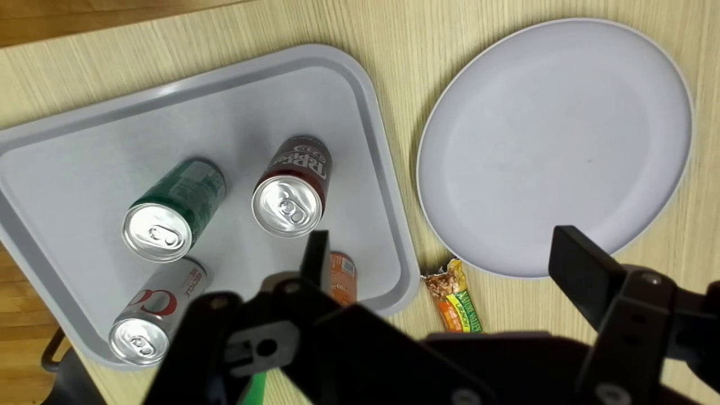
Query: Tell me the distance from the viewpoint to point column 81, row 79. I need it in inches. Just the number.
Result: 15.0
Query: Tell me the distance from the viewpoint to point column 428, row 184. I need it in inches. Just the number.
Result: 16.4
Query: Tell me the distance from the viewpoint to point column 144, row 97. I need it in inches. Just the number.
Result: 14.5
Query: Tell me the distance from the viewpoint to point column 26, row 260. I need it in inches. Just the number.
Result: 17.3
